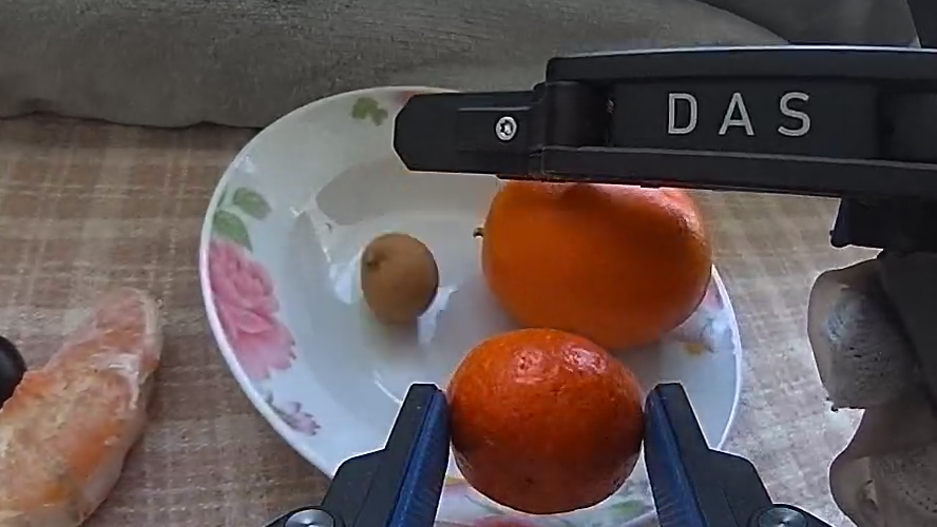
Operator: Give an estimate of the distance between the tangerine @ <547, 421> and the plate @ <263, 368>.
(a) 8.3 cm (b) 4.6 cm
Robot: a
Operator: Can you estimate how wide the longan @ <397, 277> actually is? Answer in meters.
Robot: 0.025 m
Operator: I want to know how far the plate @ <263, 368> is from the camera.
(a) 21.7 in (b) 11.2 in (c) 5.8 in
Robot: c
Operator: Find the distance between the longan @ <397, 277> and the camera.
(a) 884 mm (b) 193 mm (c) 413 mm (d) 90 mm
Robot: b
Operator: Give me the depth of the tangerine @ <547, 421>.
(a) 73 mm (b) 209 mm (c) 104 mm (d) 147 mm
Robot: c
